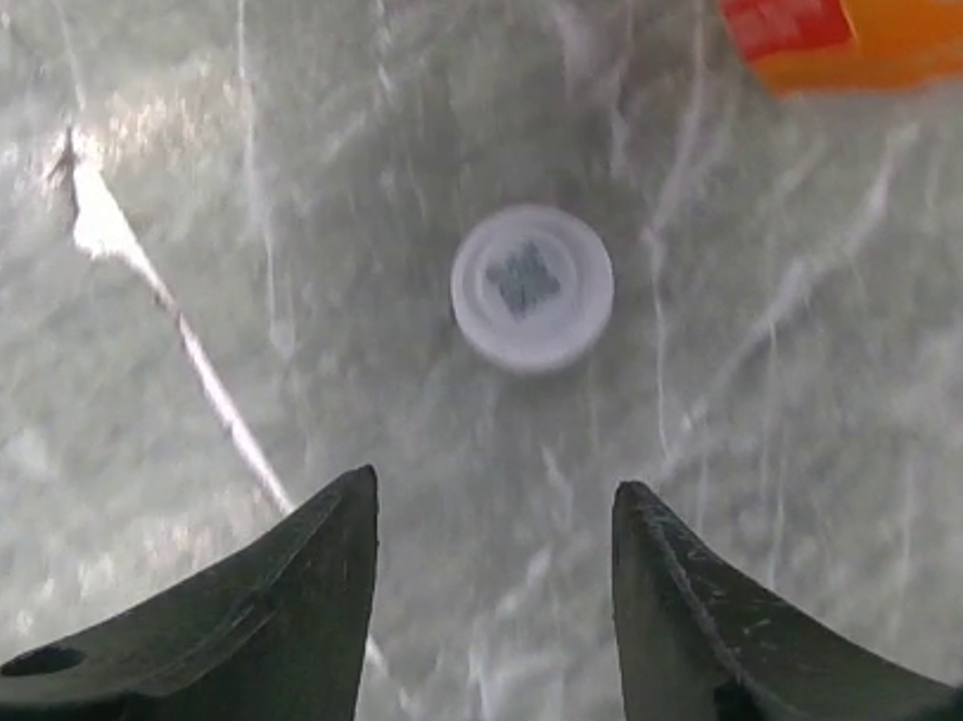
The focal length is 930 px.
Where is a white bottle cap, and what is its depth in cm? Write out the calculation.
Position in the image: (532, 278)
Endpoints: (532, 207), (532, 373)
Size in pixels = 373 - 207 = 166 px
Physical size ~ 3.4 cm
Distance from the camera = focal length * physical size / size in pixels = 930 * 3.4 / 166 = 19.0 cm
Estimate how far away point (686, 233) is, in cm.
19.0
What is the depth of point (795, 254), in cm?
19.5
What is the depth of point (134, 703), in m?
0.060
